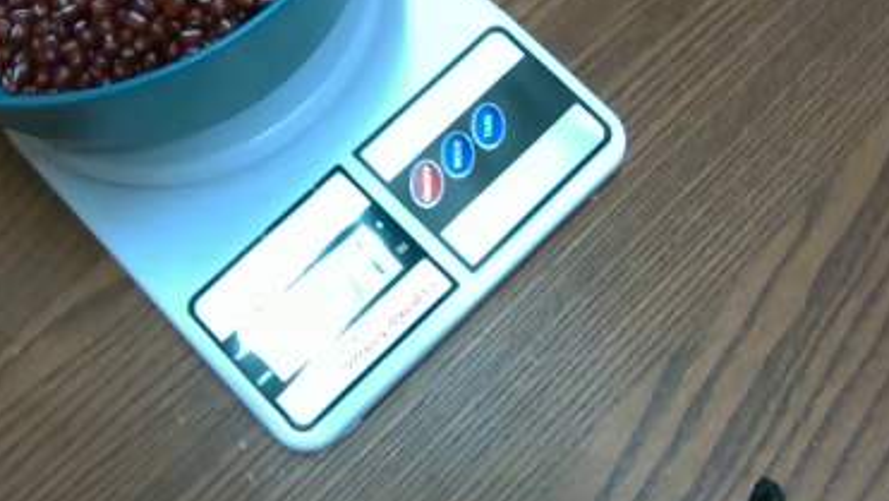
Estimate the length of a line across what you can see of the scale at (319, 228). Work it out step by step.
True size ≈ 15.1 cm
Edges: (157, 304), (490, 0)
Size in the image = √((490 - 157)² + (304 - 0)²) = 451 px
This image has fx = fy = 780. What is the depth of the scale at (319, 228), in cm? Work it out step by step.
Distance from the camera = focal length × true size / size in the image = 780 × 15.1 / 451 = 26.1 cm
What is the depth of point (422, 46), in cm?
26.3
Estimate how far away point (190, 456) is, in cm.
25.2
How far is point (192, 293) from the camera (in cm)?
24.7
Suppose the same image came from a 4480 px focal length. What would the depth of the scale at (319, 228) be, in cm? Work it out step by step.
Distance from the camera = focal length × true size / size in the image = 4480 × 15.1 / 451 = 150.0 cm
